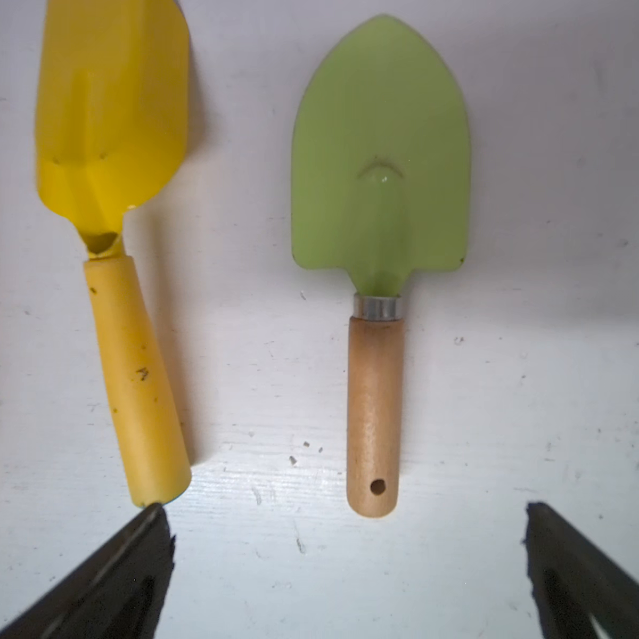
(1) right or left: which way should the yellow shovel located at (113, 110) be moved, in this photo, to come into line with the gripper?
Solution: right
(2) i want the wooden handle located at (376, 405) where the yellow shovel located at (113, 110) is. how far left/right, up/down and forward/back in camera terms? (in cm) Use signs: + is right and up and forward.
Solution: -9.5, 10.1, -1.4
